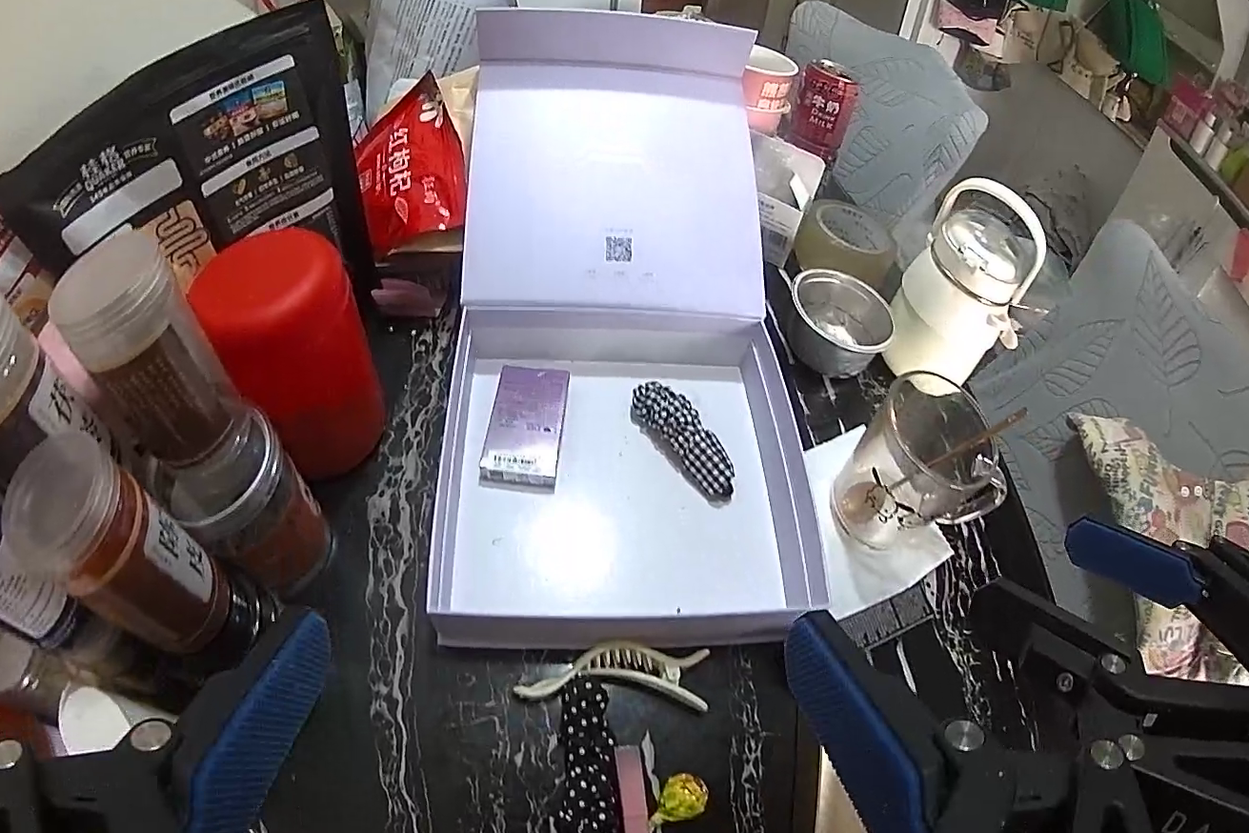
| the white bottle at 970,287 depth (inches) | 13.6 |
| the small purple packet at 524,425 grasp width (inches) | 1.9 |
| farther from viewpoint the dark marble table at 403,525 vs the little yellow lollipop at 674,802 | dark marble table |
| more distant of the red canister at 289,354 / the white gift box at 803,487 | white gift box |
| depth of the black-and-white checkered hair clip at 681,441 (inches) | 15.0 |
